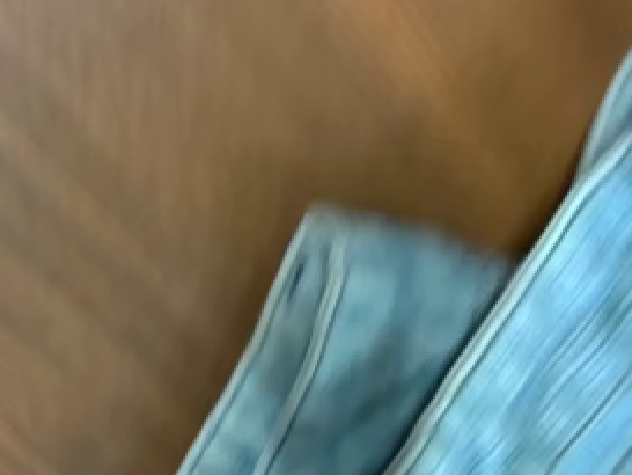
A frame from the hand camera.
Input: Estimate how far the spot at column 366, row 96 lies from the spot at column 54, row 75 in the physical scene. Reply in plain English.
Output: It comes to 7.0 cm.
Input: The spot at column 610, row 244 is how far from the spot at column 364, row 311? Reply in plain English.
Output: 7.2 cm or so.
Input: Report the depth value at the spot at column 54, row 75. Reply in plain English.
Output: Around 15.9 cm.
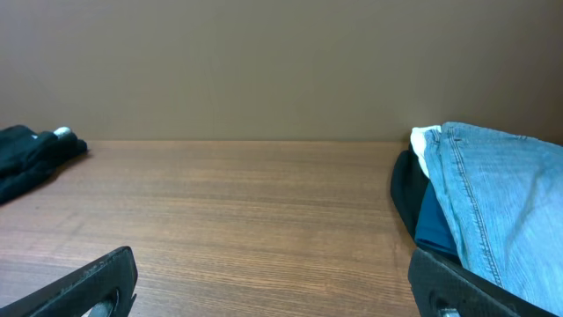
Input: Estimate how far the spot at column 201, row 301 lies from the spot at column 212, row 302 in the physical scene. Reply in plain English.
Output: It comes to 1.2 cm.
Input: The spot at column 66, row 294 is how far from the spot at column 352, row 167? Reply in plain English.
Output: 49.0 cm or so.
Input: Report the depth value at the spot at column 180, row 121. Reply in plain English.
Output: Around 66.7 cm.
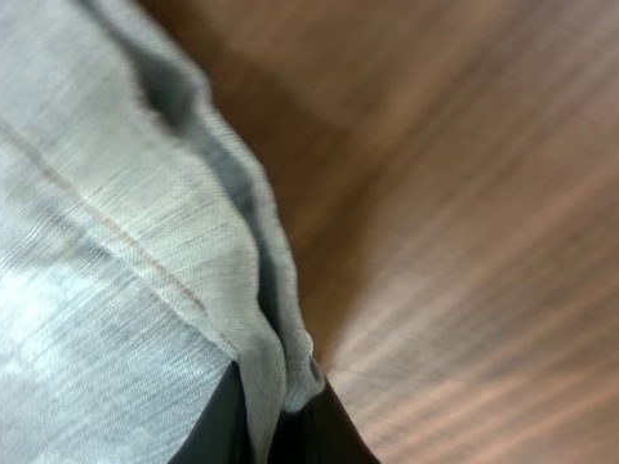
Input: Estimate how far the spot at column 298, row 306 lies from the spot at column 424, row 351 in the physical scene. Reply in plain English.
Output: It comes to 2.9 cm.
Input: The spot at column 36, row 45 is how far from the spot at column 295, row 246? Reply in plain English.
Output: 5.1 cm or so.
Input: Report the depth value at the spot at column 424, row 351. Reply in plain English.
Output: Around 8.8 cm.
